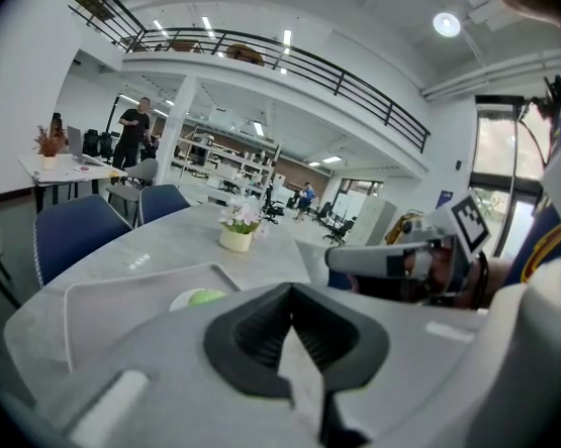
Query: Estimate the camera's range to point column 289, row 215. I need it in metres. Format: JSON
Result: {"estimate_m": 5.08}
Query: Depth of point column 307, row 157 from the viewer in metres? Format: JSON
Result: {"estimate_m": 4.61}
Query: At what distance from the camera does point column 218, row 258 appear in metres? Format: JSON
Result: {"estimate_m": 0.52}
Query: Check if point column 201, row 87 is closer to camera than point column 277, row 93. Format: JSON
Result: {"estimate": false}
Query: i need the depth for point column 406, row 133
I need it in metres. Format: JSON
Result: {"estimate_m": 2.56}
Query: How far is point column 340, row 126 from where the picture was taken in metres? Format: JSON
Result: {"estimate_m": 2.33}
